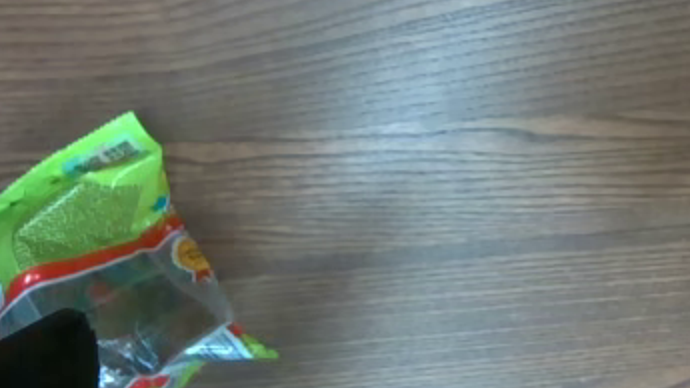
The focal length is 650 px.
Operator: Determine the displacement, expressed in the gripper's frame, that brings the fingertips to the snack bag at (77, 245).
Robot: 16.8 cm left; 11.7 cm down; 17.9 cm forward
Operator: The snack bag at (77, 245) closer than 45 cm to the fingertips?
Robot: yep
